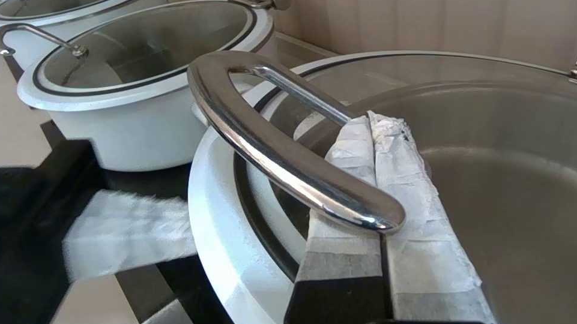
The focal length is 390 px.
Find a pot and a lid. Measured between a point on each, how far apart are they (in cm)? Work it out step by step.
Pot: pixel (123, 56), depth ≈ 56.8 cm
Lid: pixel (145, 45), depth ≈ 60.3 cm
Gap in the image plane ≈ 2.9 cm
Depth gap = 60.3 − 56.8 = 3.5 cm
Distance = √(gap in the image plane² + depth gap²) = √(2.9² + 3.5²) = 4.5 cm
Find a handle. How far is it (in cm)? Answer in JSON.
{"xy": [347, 206], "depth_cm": 8.5}
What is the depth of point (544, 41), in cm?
38.0
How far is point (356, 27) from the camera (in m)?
0.573
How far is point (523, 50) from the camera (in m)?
0.398
